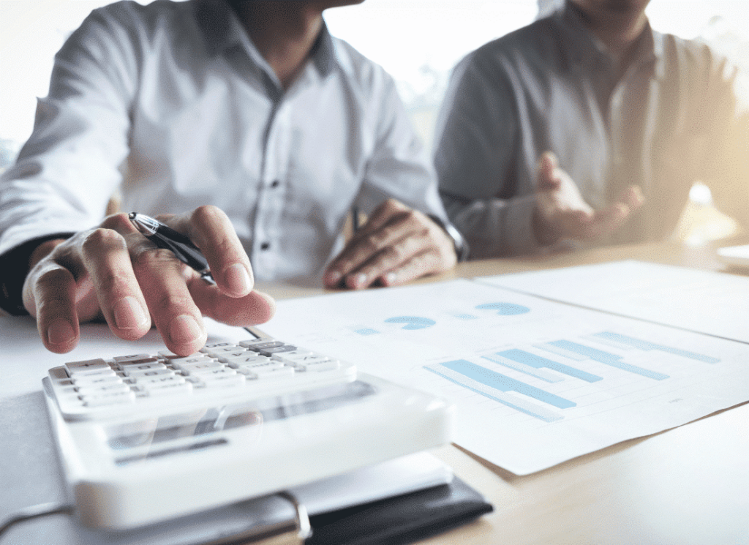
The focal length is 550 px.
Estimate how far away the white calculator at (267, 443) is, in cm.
20.9
